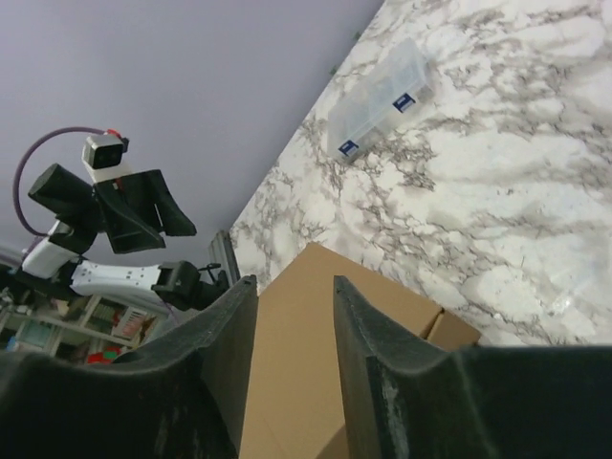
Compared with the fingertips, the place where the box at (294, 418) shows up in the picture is lower.
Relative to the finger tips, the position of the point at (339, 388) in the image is lower.
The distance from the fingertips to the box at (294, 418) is 9 in.
